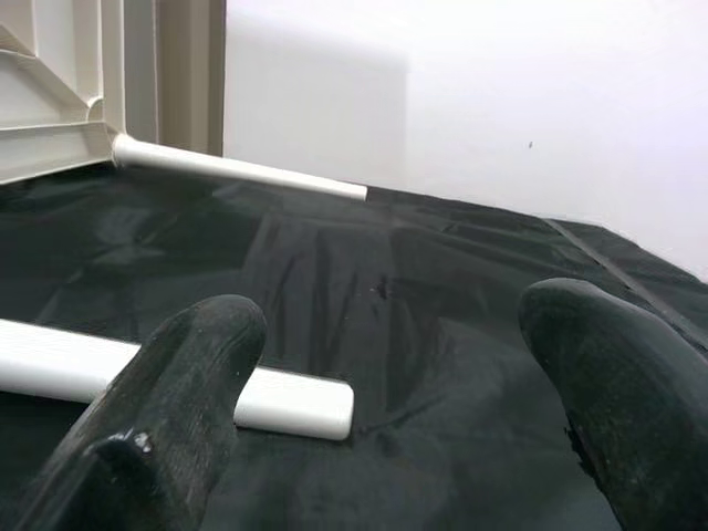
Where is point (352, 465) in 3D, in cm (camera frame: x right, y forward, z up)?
(-0.1, 19.6, -9.0)

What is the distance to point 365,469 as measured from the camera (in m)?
0.195

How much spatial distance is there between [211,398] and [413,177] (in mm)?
726

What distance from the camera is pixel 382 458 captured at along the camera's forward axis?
8.01 inches

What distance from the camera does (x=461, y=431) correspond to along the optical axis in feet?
0.753

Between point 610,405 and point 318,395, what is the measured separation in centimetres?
15.6

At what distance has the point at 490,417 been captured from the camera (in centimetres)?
24.2

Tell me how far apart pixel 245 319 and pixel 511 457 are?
0.185 meters

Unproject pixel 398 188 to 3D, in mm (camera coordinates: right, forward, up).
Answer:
(77, 775, 122)

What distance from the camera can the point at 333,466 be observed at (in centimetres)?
19.4

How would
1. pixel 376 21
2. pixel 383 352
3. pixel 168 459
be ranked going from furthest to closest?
pixel 376 21
pixel 383 352
pixel 168 459

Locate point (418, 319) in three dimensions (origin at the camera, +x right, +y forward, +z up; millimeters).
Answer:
(47, 328, -44)

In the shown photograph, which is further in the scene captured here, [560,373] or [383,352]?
[383,352]

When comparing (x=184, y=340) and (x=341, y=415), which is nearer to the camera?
(x=184, y=340)

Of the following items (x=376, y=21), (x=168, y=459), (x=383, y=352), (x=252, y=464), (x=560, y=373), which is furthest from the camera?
(x=376, y=21)

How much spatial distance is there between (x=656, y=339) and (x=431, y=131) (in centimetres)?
72.6

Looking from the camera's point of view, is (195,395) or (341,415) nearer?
(195,395)

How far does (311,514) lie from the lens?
0.169 m

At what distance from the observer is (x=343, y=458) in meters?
0.199

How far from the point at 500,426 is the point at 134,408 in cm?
21.7

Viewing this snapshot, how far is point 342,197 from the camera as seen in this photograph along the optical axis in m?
0.690

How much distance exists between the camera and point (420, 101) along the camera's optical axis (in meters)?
0.738

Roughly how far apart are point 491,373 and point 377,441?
100 mm
